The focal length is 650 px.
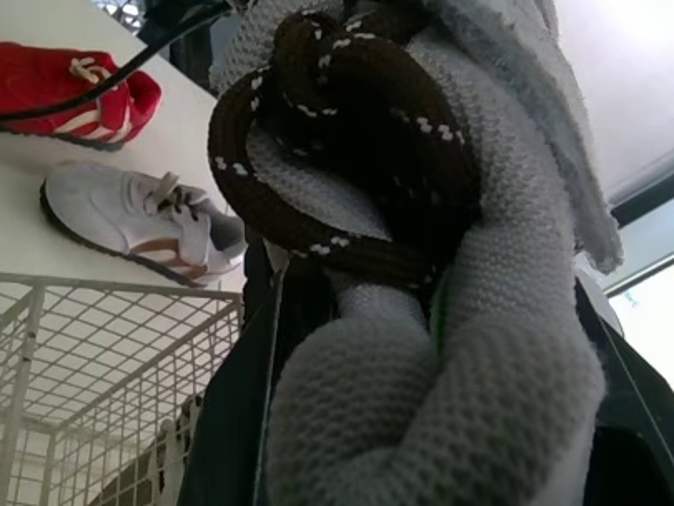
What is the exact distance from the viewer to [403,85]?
0.06 metres

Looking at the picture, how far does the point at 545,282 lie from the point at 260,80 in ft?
0.12

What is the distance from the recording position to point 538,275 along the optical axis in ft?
0.21

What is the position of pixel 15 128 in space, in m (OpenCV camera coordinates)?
(-0.234, -0.091, 0.473)

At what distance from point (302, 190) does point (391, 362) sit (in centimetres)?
2.0

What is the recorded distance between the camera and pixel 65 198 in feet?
1.53

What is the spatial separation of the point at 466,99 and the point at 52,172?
18.73 inches

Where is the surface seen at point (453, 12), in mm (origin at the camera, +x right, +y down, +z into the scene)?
(13, -27, 72)

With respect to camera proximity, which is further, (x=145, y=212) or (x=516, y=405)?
(x=145, y=212)

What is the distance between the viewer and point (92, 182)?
48.3 cm

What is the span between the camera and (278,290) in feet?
0.23

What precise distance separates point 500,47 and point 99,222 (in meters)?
0.44

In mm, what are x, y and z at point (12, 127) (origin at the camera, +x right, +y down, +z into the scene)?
(-234, -91, 468)

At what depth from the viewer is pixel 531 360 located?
0.223 ft

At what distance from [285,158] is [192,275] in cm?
45.5

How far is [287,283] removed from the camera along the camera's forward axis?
7.2 centimetres

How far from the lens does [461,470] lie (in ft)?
0.22

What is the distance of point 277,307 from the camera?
7.0 centimetres

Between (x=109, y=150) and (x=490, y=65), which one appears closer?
(x=490, y=65)
